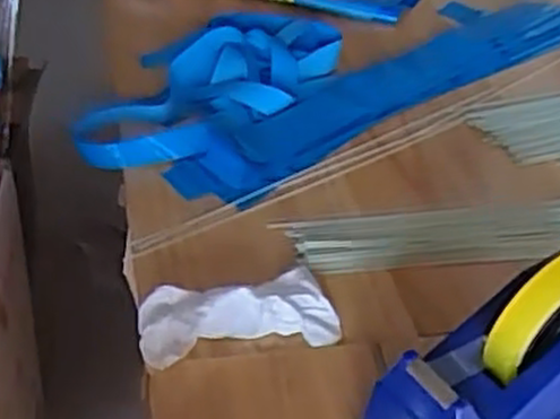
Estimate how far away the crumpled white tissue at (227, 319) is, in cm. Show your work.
Edge pixels: (138, 335), (333, 305)
Physical size ~ 13.5 cm
Size in pixels = sqrt((333 - 138)**2 + (335 - 305)**2) = 197 px
Focal length ~ 860 px
Distance = focal length * physical size / size in pixels = 860 * 13.5 / 197 = 58.9 cm
